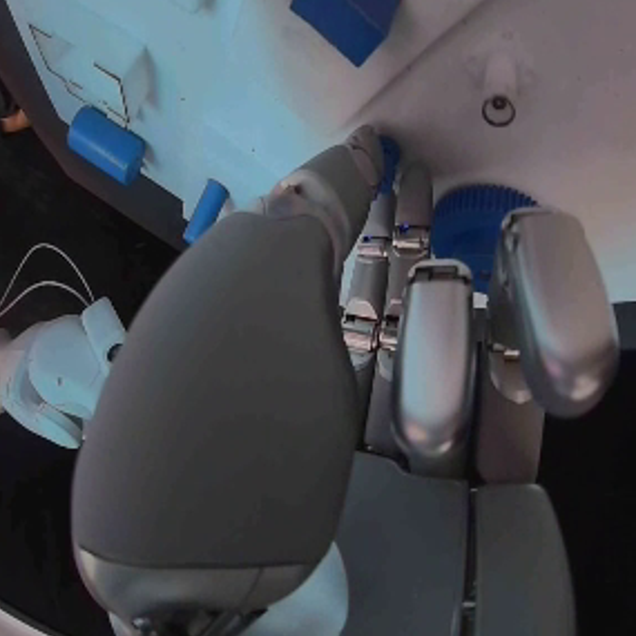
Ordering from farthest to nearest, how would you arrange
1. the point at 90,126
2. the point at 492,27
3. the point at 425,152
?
1. the point at 90,126
2. the point at 425,152
3. the point at 492,27

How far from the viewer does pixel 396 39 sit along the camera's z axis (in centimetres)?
6.7

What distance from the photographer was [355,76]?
84 mm

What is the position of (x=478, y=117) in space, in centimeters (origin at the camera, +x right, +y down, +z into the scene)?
(5.4, -5.2, 8.4)

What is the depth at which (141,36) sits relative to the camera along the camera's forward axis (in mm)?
102

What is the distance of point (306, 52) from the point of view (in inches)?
3.22

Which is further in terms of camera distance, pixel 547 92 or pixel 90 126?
pixel 90 126

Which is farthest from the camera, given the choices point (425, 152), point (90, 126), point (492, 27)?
point (90, 126)

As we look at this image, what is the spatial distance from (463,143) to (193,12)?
4.19 inches

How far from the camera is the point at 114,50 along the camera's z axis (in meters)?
0.102

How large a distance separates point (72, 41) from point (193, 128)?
80 millimetres

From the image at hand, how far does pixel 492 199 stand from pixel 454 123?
3.2 centimetres

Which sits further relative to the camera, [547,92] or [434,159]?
[434,159]

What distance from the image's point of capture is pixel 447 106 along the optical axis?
86 millimetres

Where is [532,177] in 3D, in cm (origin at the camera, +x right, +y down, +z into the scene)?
(8.2, -4.0, 9.4)

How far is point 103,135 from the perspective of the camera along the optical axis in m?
0.177

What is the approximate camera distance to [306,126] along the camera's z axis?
11.9 centimetres

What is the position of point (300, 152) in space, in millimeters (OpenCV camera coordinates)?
(-9, -65, 140)

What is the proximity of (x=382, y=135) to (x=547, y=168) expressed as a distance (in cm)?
6.4

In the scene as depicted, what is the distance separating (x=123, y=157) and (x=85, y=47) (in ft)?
0.321

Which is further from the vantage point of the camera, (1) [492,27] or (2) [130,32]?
(2) [130,32]

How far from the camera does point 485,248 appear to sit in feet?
0.403

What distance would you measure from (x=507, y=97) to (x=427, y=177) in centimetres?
5.0
